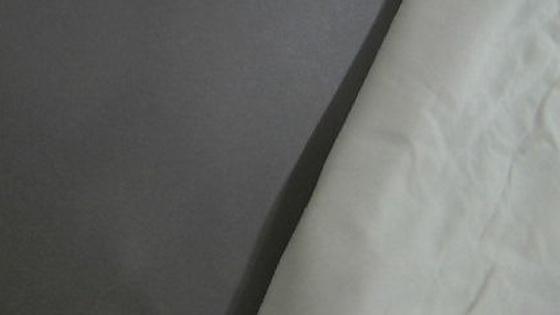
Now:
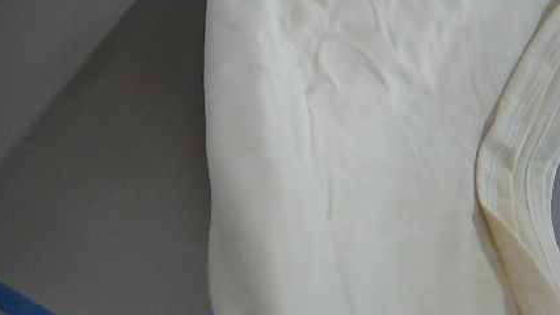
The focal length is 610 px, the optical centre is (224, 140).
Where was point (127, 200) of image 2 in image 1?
out of view
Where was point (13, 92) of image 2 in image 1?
out of view
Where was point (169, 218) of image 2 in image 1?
out of view
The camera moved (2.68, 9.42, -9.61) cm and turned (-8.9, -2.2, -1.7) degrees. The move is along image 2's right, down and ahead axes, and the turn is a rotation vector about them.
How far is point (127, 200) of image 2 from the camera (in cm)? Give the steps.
Same point in image 1: out of view, so can't triangulate
Depth ~ 28.7 cm
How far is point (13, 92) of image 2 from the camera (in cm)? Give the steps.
Same point in image 1: out of view, so can't triangulate
Depth ~ 25.9 cm
